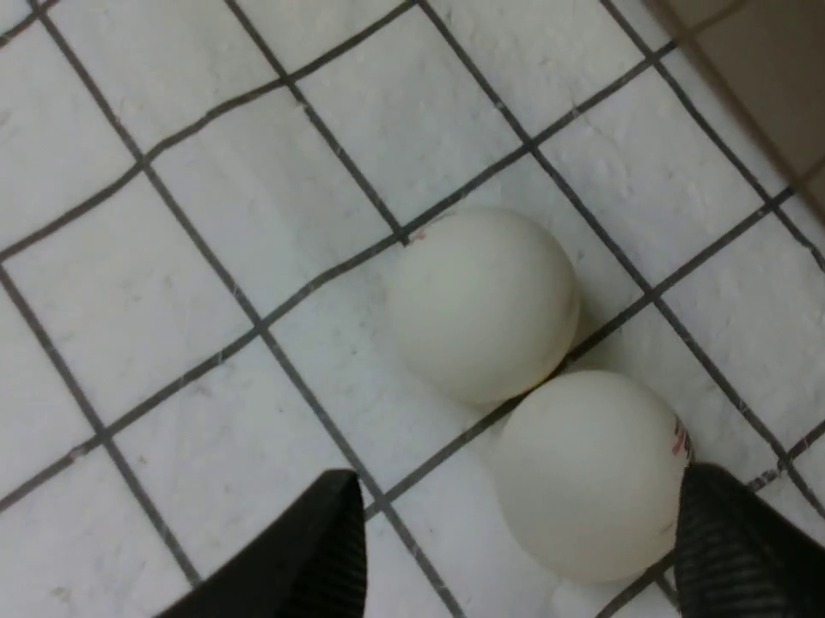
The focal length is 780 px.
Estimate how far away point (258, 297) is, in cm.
17.8
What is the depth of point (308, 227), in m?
0.18
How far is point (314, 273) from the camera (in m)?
0.18
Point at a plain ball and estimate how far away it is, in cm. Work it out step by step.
Position in the image: (482, 301)
Edge pixels: (458, 213), (509, 397)
Size in pixels = √((509 - 458)² + (397 - 213)²) = 191 px
True size ≈ 3.9 cm
Depth = focal length · true size / size in pixels = 780 · 3.9 / 191 = 15.9 cm
